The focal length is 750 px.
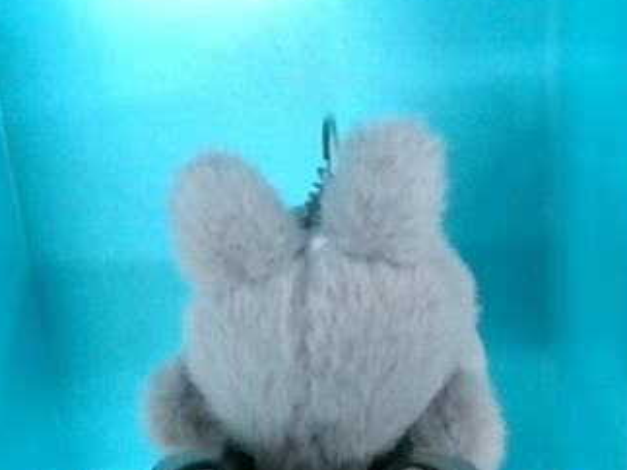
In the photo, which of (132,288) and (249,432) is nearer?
(249,432)

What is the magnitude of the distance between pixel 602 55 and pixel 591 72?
0.52 inches

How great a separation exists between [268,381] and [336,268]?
2.2 cm

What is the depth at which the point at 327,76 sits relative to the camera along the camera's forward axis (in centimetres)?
28.5

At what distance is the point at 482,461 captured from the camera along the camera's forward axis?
14.4 cm

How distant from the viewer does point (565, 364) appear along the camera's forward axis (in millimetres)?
297

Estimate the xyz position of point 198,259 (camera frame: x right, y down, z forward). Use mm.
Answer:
(-20, 4, 137)

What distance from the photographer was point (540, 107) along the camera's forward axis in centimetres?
27.9

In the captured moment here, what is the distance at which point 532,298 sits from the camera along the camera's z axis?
306mm

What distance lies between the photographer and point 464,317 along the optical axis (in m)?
0.142

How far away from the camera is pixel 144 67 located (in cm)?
29.3

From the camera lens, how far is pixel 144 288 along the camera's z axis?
0.327 meters

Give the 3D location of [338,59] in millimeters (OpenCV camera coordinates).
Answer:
(10, -67, 283)

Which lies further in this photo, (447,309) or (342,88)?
(342,88)

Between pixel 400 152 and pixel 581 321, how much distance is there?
0.526 ft

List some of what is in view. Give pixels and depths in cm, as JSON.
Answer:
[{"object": "toy", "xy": [319, 313], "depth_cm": 13.2}]

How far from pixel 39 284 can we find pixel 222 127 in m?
0.107

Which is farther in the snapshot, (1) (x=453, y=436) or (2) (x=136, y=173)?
(2) (x=136, y=173)
